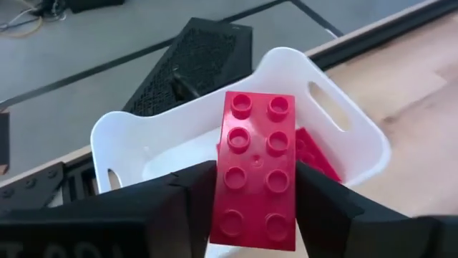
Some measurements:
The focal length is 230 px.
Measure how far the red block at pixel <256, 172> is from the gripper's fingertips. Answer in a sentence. Measured at the fingertips, my distance to the red block at pixel <256, 172> is 0.6 inches.
